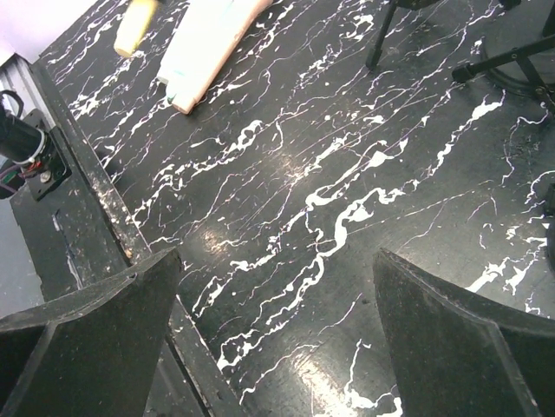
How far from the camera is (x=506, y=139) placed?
1.014 ft

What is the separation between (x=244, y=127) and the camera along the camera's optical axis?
42.3 cm

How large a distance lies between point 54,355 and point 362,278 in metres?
0.272

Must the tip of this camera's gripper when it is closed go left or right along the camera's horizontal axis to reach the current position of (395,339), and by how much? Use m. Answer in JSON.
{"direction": "right", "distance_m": 0.043}

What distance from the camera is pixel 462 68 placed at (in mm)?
331

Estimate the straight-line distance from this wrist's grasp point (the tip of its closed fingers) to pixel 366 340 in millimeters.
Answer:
183

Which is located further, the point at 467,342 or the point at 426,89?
the point at 426,89

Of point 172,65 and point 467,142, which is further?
point 172,65

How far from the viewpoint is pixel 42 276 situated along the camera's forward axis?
1.472 feet

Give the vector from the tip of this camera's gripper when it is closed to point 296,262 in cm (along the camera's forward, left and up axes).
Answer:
(18.7, -1.9, -3.0)

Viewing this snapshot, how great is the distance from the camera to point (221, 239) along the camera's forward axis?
375mm

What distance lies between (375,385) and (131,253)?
1.024 ft

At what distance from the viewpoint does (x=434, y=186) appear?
316mm

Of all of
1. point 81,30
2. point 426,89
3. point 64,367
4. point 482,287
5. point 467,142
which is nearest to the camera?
point 64,367

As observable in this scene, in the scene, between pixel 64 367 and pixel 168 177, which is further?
pixel 168 177

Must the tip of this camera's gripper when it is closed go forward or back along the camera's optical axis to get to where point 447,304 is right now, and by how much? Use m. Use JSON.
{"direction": "back", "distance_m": 0.063}

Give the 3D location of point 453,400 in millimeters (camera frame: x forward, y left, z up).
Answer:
(81, -42, -45)

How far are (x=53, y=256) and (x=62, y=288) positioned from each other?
0.186 ft

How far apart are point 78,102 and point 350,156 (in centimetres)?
48.4

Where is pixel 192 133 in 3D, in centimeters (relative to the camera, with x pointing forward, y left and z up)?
(45.0, 11.3, 10.4)

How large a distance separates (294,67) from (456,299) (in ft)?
1.315

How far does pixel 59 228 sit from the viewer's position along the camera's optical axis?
47.3 centimetres

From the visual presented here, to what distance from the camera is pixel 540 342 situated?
0.179ft

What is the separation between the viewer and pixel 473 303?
8.6 cm

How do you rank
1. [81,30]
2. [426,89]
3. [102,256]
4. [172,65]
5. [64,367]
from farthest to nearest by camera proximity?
[81,30] > [172,65] > [102,256] > [426,89] > [64,367]

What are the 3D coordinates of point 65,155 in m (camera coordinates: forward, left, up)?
(0.534, 0.337, 0.090)

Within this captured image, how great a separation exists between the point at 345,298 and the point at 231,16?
398 mm
